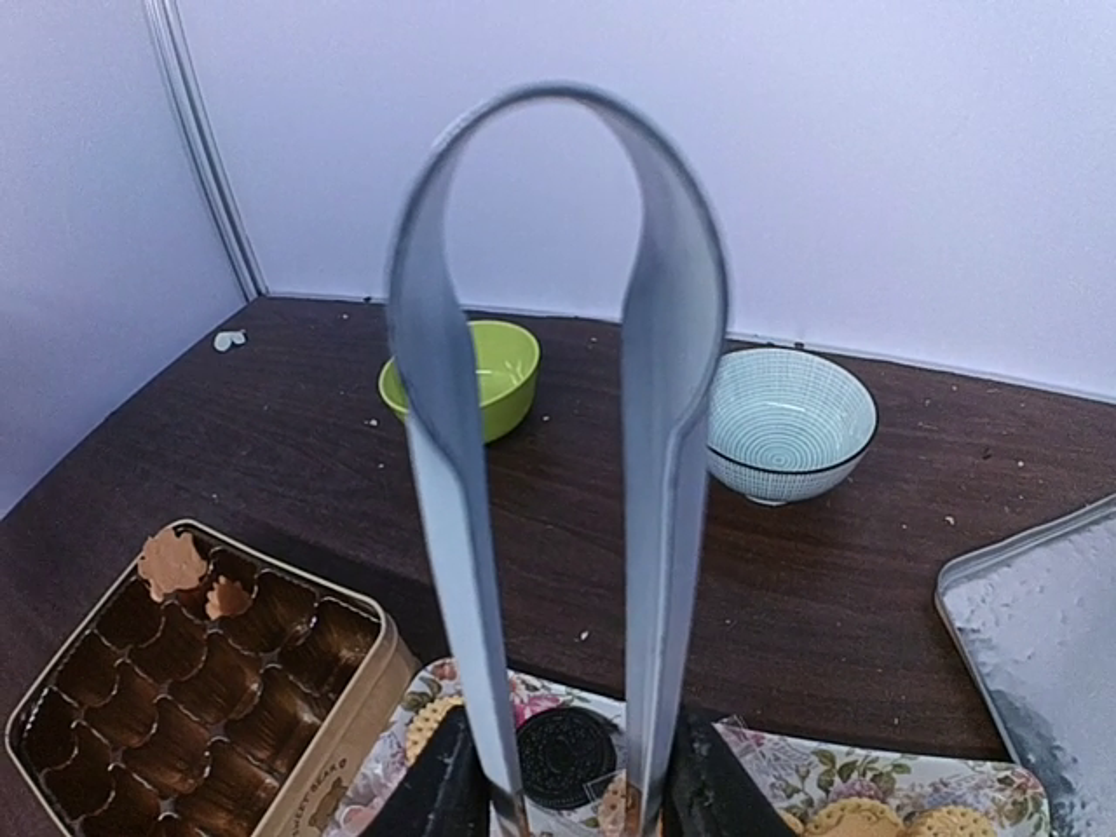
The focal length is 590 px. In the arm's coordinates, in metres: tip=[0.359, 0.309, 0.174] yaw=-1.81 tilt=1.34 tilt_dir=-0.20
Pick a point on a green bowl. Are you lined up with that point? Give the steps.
Green bowl: at (506, 347)
Where the gripper would land if it went straight down: (576, 731)
Offset right in the picture ≈ -0.066 m
Offset up in the picture ≈ 0.337 m
Picture right, in the arm's axes = (cos(yaw), sin(yaw)) = (cos(-1.81), sin(-1.81)) = (-0.237, -0.972)
Picture up, in the arm's axes = (-sin(yaw), cos(yaw)) = (0.972, -0.237)
Move = offset right * picture right + offset up * picture up = -0.066 * (-0.237, -0.972) + 0.337 * (0.972, -0.237) = (0.343, -0.016) m
Target = tip + move = (0.359, 0.309) + (0.343, -0.016) = (0.702, 0.293) m
Distance to move = sqrt(0.343^2 + (-0.016)^2) = 0.343 m
Lined up (within 0.02 m)? 0.343 >= 0.02, so no
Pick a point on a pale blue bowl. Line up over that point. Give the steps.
Pale blue bowl: at (792, 417)
Where the gripper would land if it went straight down: (576, 731)
Offset right in the picture ≈ 0.119 m
Offset up in the picture ≈ 0.242 m
Picture right, in the arm's axes = (cos(yaw), sin(yaw)) = (cos(-1.81), sin(-1.81)) = (-0.237, -0.972)
Picture up, in the arm's axes = (-sin(yaw), cos(yaw)) = (0.972, -0.237)
Move = offset right * picture right + offset up * picture up = 0.119 * (-0.237, -0.972) + 0.242 * (0.972, -0.237) = (0.207, -0.173) m
Target = tip + move = (0.359, 0.309) + (0.207, -0.173) = (0.566, 0.136) m
Distance to move = sqrt(0.207^2 + (-0.173)^2) = 0.270 m
Lined up before moving (within 0.02 m)? 0.270 >= 0.02, so no
